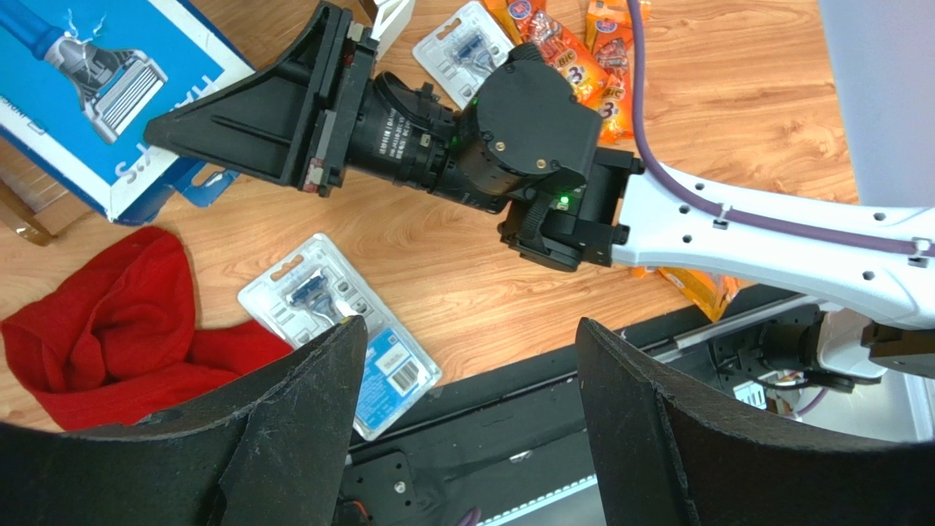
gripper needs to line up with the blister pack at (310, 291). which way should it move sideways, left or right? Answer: left
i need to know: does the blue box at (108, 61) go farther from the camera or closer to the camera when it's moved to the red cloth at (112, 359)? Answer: farther
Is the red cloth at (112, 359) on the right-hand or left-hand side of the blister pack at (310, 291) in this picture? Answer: left
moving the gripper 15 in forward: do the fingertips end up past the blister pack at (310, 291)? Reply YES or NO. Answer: YES.
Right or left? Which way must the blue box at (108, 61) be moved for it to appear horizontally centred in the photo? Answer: right
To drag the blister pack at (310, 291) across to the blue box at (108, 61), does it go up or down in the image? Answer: up
